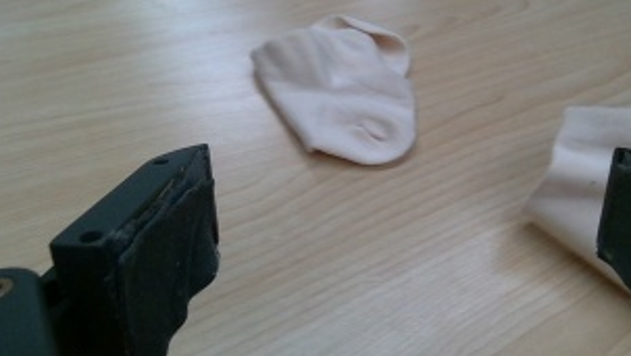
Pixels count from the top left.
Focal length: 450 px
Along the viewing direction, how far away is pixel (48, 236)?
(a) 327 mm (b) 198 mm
(b) 198 mm
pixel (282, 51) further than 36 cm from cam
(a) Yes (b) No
(b) No
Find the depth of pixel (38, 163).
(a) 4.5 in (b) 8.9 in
(b) 8.9 in
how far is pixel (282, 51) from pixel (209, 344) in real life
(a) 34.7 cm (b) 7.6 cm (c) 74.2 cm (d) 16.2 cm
(d) 16.2 cm
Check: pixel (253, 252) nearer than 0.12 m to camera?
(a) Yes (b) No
(b) No
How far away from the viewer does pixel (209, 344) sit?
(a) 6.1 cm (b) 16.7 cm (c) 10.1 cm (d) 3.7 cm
(b) 16.7 cm
